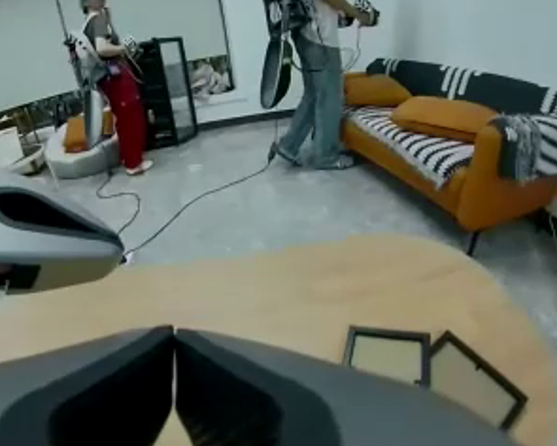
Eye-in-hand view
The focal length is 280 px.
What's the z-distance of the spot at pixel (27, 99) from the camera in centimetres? 211 centimetres
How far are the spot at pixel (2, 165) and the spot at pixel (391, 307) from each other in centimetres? 190 centimetres
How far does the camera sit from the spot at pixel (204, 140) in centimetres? 268 centimetres
